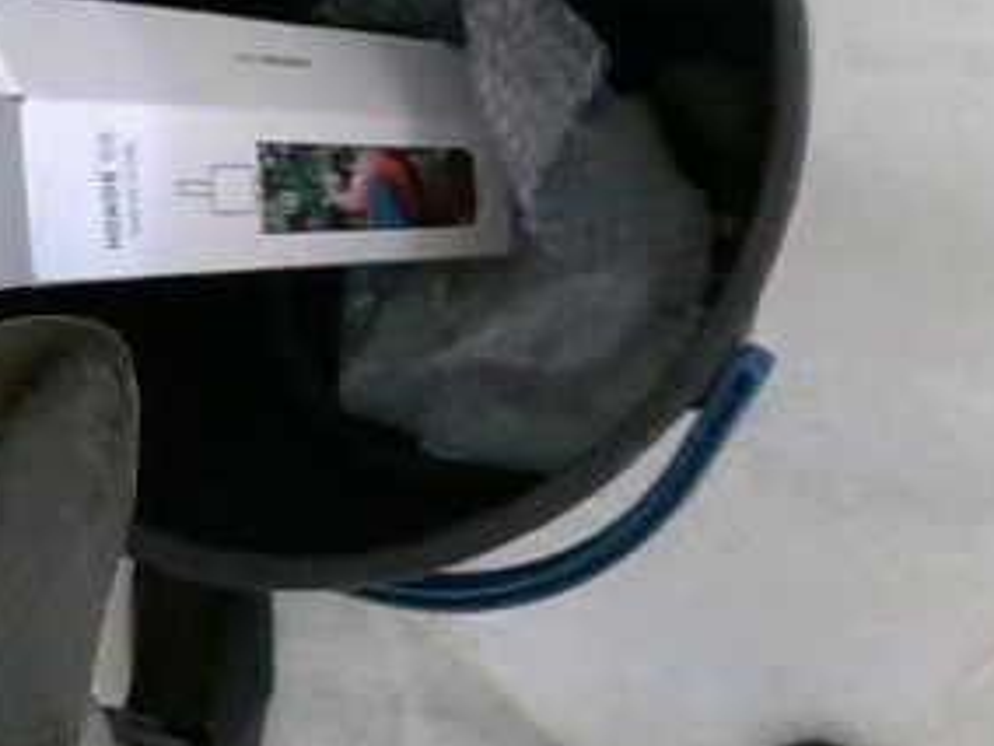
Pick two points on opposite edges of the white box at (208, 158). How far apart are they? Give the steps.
True size ≈ 9.6 cm
Endpoints: (198, 15), (216, 270)
Size in pixels = sqrt((216 - 198)^2 + (270 - 15)^2) = 256 px
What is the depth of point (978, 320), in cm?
61.6
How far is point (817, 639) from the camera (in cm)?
60.8
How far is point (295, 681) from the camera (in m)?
0.66
